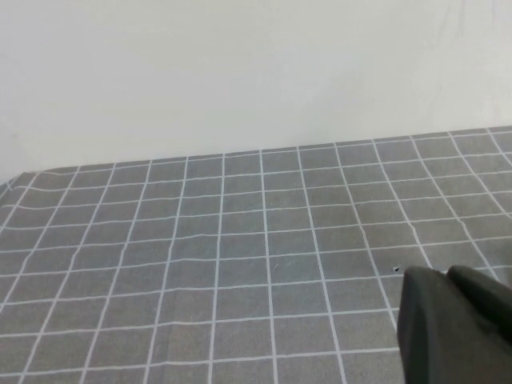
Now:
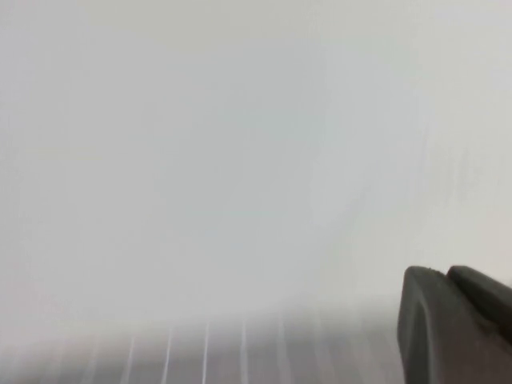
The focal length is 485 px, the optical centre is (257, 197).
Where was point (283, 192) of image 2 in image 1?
[306, 24]
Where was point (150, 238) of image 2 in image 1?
[160, 75]
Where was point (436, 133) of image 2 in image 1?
out of view
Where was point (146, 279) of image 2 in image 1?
[158, 119]
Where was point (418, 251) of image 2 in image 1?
[447, 95]
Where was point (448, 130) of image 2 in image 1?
out of view
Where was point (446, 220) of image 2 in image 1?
[483, 60]
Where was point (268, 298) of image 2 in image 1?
[285, 142]
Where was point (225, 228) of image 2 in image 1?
[240, 65]
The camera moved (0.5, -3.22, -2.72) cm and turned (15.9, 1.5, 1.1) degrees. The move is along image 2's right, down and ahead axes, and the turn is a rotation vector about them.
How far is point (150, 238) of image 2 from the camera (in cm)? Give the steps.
Same point in image 1: (160, 75)
Lens distortion: small
Without the rotation = (160, 75) rotated by (-15.9, -1.5, -1.1) degrees = (149, 214)
Shift in y = 214 - 238 = -24 px
Pixels from centre = 214 - 197 = 17 px
Depth = (focal length × move down - pixels from centre × move ahead) / shift = (485 × (-3.22) - 17 × (-2.72)) / (-24) = (-1561.7 - (-46.24)) / (-24) = -1515.46 / (-24) = 63.1 cm
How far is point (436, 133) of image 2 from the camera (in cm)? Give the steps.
Same point in image 1: out of view, so can't triangulate
Depth ≈ 62.5 cm
